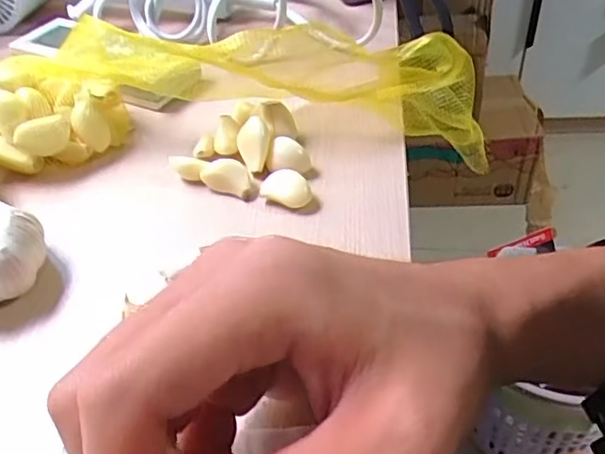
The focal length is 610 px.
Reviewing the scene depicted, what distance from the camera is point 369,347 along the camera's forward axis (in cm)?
13.9

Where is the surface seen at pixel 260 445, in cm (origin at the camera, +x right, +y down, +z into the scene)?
(-1.2, 6.2, 17.1)

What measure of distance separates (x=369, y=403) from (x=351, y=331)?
0.053 feet

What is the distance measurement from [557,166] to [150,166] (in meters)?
1.443

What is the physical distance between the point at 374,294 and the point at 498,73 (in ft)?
5.252

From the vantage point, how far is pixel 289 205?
0.278m

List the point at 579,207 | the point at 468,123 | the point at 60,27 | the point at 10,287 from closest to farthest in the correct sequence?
the point at 10,287 → the point at 468,123 → the point at 60,27 → the point at 579,207

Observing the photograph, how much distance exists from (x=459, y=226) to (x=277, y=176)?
1.260 metres

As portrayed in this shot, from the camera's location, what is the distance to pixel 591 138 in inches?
64.54

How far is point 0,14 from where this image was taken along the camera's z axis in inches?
16.99

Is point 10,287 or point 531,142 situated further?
point 531,142

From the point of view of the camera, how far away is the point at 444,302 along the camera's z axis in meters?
0.166

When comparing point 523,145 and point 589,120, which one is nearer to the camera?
point 523,145

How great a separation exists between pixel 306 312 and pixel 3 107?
231mm

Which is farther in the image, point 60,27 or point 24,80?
point 60,27

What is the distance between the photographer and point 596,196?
1570mm

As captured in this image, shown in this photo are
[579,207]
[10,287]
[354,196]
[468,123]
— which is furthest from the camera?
[579,207]

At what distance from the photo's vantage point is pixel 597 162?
63.32 inches

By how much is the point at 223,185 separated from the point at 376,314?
15.9 centimetres

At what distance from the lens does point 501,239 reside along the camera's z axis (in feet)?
4.945

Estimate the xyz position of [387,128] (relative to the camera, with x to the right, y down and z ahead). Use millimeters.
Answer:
(45, -53, 327)

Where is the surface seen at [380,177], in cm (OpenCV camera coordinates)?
(3.8, -2.4, 29.5)

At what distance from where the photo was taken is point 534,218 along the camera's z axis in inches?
59.31
